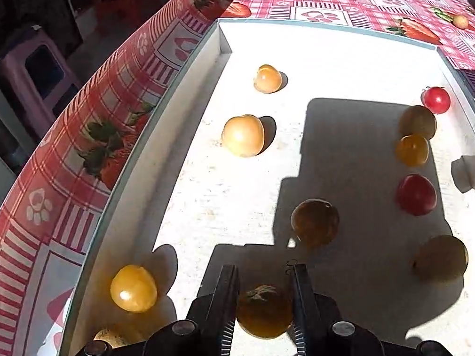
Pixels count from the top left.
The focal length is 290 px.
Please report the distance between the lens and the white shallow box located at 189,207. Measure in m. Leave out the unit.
0.154
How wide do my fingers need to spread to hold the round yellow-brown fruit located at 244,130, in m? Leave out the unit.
0.024
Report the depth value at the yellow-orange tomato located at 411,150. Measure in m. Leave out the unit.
0.154
